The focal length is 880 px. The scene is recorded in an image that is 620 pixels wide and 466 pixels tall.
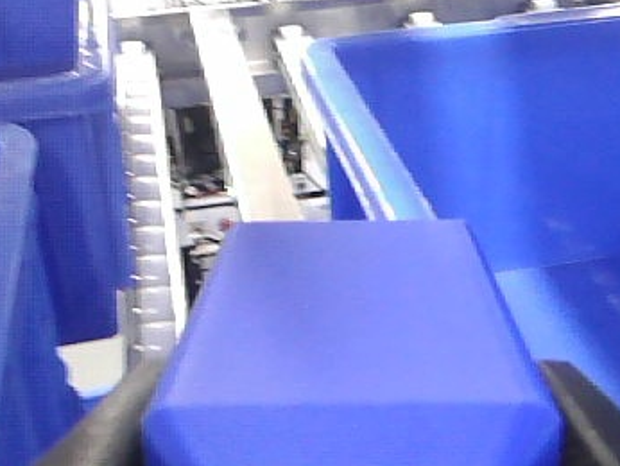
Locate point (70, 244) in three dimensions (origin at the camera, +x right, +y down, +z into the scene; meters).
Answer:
(-0.129, 0.006, 0.487)

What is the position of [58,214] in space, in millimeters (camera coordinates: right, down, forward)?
(-132, -10, 473)

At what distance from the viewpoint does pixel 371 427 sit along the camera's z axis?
0.087 metres

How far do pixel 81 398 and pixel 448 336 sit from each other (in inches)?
16.63

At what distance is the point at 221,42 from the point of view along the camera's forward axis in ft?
2.875

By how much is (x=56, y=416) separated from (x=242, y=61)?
48.8 cm

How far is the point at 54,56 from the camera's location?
0.871 m

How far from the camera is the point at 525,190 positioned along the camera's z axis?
0.531 meters

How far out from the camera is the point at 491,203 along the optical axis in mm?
531

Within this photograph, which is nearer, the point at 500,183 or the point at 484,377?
the point at 484,377

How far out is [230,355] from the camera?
0.097 m

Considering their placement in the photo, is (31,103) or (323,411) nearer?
(323,411)

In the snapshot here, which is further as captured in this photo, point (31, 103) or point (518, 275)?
point (518, 275)

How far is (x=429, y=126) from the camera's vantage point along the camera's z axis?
0.494 meters

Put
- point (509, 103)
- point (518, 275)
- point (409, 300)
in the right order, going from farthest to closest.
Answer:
point (518, 275), point (509, 103), point (409, 300)

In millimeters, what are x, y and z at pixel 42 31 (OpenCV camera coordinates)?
(-255, -193, 852)

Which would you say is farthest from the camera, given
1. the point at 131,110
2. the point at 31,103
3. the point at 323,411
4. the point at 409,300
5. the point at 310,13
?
the point at 310,13

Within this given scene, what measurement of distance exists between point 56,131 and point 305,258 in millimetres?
350

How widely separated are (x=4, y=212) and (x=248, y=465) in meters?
0.292

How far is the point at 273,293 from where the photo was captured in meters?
0.110

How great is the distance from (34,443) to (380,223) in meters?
0.267

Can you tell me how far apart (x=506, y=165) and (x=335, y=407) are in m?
0.449

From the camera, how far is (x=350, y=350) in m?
0.097
